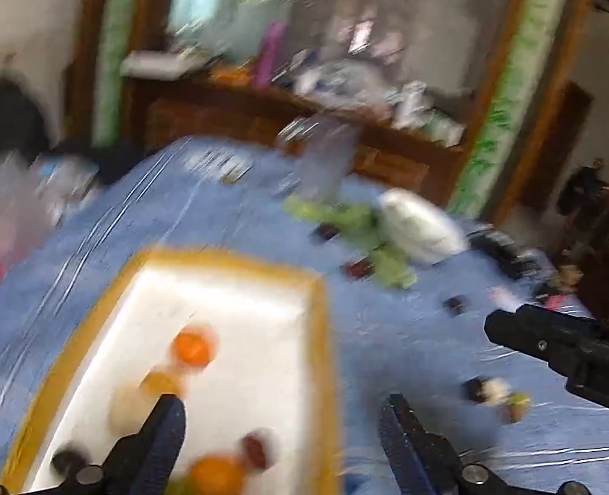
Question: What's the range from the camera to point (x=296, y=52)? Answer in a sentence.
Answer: The range from the camera to point (x=296, y=52) is 1.218 m.

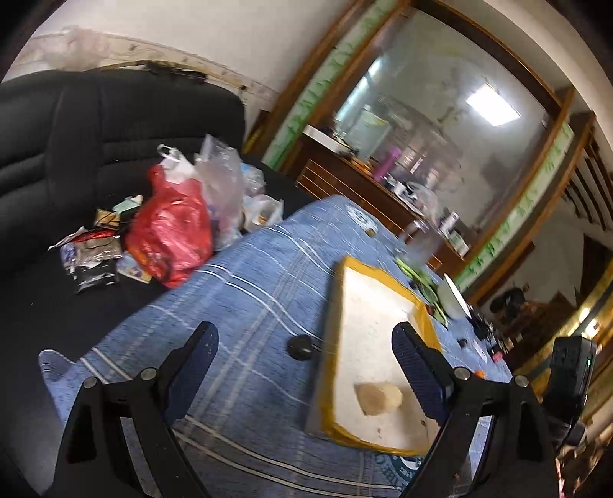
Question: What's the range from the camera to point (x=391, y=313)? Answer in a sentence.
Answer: The range from the camera to point (x=391, y=313) is 0.394 m.

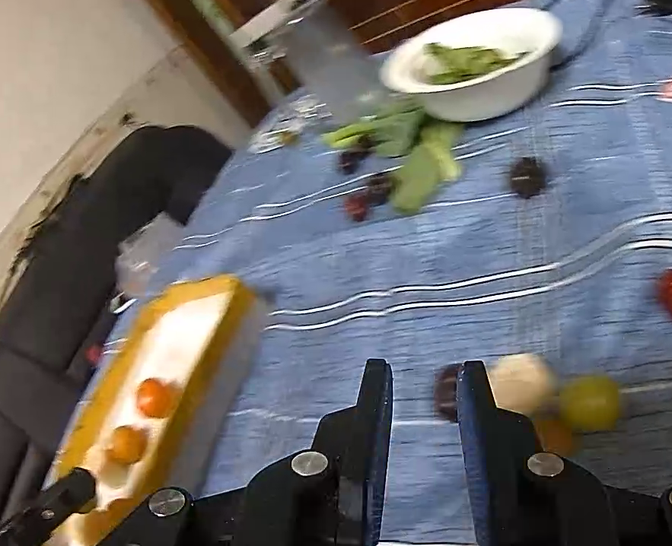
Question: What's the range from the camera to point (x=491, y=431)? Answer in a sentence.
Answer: The range from the camera to point (x=491, y=431) is 0.089 m.

